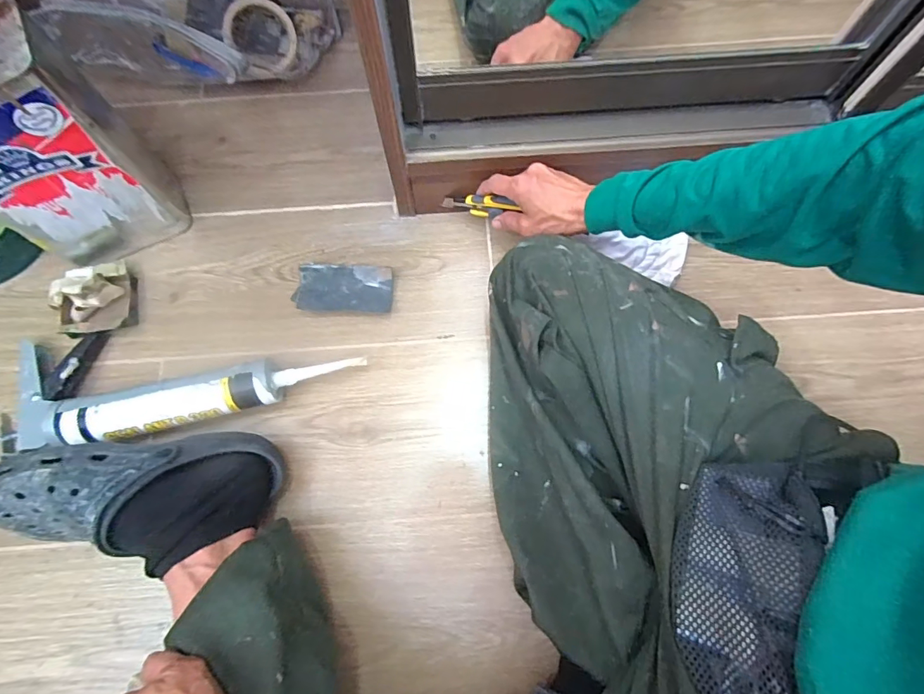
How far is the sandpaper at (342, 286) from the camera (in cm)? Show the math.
Edge pixels: (295, 290), (393, 293)
True size ≈ 12.2 cm
Size in pixels = √((393 - 295)² + (293 - 290)²) = 98 px
Focal length ≈ 460 px
Depth = focal length · true size / size in pixels = 460 · 12.2 / 98 = 57.3 cm
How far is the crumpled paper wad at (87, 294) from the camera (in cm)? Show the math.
Edge pixels: (48, 298), (137, 298)
True size ≈ 10.8 cm
Size in pixels = 137 - 48 = 89 px
Depth = focal length · true size / size in pixels = 460 · 10.8 / 89 = 55.8 cm
